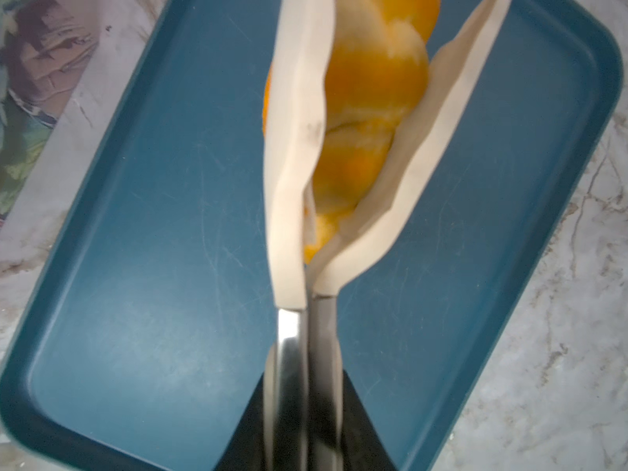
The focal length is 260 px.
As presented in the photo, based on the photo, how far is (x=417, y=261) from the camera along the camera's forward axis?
18.0 cm

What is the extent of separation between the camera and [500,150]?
183mm

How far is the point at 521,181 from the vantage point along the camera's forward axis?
7.38 inches

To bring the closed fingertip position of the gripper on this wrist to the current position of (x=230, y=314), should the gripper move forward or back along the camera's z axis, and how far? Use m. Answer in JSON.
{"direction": "forward", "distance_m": 0.070}

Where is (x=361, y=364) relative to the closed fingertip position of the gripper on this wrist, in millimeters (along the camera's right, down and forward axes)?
(36, 32, 86)

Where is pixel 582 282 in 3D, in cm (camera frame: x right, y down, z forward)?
(20.2, 3.3, 20.7)

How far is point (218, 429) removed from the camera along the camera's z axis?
0.171 metres

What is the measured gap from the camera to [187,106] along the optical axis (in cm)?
15.3

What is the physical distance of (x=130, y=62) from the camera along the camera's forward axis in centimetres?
15.2

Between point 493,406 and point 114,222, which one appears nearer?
point 114,222

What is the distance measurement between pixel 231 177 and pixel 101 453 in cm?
18.3

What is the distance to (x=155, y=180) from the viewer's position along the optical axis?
0.505ft

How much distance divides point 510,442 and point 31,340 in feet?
1.106

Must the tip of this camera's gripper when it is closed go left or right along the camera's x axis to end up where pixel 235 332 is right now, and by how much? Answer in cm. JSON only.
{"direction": "left", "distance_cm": 4.6}

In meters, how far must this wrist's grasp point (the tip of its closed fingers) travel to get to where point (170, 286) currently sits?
0.108

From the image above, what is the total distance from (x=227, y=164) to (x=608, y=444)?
35.7 cm

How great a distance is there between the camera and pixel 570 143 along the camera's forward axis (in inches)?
7.51

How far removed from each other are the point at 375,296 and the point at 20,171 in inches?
8.80

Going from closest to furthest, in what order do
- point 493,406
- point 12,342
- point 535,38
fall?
point 12,342
point 535,38
point 493,406

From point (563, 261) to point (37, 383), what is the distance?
1.199 feet

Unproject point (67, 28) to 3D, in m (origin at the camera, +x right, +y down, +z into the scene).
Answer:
(-0.129, -0.101, 0.131)

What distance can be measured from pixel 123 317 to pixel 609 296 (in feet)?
1.142

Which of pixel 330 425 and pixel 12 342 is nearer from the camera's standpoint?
pixel 330 425

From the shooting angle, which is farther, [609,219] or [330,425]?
[609,219]

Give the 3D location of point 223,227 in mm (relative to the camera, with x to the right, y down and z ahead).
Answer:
(-56, -4, 160)

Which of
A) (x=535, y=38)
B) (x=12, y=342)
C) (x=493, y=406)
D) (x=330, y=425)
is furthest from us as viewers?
(x=493, y=406)

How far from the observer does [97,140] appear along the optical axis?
15.4cm
